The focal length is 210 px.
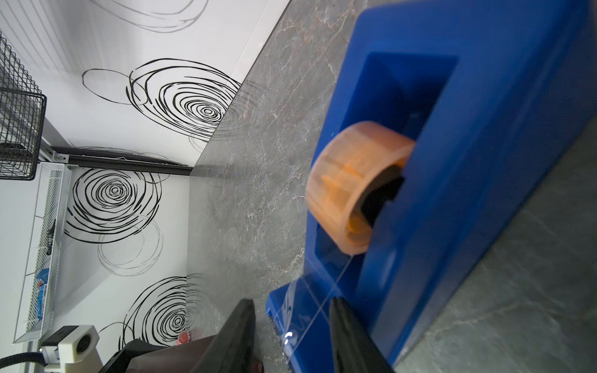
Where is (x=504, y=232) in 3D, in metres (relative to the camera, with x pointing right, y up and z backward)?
(0.088, -0.018, -0.094)

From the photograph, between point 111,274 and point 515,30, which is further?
point 111,274

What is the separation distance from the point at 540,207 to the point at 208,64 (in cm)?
47.5

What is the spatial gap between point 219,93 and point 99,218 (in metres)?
0.642

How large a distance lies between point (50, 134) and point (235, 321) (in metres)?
0.919

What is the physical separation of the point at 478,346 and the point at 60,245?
3.128 feet

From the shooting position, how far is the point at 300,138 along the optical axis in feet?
0.733

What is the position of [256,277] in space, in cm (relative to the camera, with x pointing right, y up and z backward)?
(-5.9, -11.7, -29.1)

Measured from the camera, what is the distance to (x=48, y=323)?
56.8 cm

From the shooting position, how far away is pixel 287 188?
240 millimetres

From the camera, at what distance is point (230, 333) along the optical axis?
0.234ft

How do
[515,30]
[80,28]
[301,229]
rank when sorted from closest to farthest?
[515,30] → [301,229] → [80,28]

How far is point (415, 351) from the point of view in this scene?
4.73 inches

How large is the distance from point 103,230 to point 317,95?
0.894m

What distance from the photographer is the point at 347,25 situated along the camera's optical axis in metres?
0.178

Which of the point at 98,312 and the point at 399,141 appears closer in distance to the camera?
the point at 399,141

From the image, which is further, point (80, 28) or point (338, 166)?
point (80, 28)

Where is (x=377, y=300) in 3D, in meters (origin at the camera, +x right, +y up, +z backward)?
(0.027, -0.037, -0.075)

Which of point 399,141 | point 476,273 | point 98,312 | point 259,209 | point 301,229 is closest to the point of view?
point 399,141

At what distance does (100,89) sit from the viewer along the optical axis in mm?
452

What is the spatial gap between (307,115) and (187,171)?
83.4 centimetres

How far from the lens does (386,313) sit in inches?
3.10

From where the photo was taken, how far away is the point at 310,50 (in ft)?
0.717
